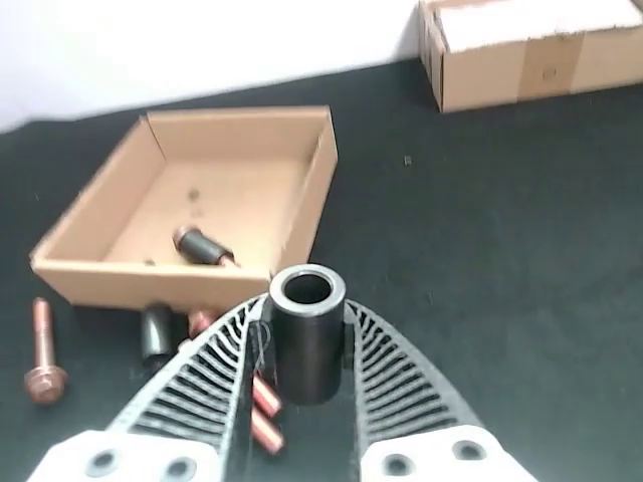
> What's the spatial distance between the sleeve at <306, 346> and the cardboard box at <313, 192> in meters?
approx. 0.191 m
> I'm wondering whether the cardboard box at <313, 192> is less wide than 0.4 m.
yes
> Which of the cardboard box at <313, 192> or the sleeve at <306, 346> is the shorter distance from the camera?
the sleeve
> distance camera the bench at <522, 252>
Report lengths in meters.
approx. 0.264 m
